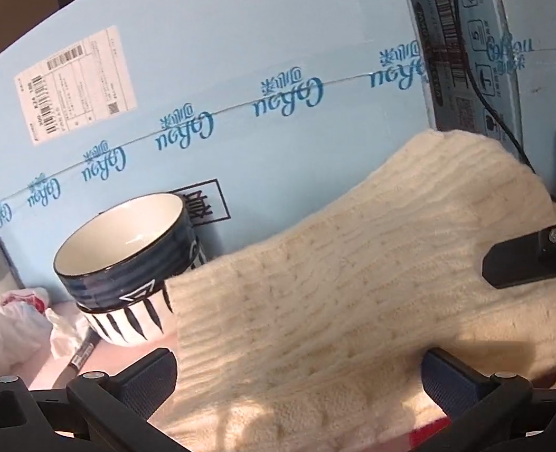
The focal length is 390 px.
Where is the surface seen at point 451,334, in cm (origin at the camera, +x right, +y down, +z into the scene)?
(6.8, 4.2, 13.9)

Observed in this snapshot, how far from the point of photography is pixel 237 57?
0.867 feet

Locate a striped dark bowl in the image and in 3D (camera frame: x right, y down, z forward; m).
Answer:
[130, 262], at (-0.093, 0.022, 0.237)

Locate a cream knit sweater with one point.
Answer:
(350, 294)

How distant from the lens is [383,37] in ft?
0.788

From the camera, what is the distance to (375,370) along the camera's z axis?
0.478 ft

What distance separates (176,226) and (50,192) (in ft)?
0.584

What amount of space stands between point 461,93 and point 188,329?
30.8 cm

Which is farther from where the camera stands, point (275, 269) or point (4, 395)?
point (275, 269)

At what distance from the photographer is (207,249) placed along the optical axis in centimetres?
33.8

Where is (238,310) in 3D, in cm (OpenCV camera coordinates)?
(-2.3, 4.9, 22.7)

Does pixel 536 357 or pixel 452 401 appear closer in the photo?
pixel 452 401

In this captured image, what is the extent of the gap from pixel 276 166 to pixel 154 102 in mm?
109

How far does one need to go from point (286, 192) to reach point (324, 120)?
0.064 m

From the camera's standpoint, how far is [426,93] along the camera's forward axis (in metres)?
0.252

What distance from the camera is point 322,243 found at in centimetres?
23.2

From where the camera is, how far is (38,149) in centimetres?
32.1

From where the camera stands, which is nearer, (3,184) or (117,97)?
(117,97)

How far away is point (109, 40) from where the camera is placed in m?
0.269
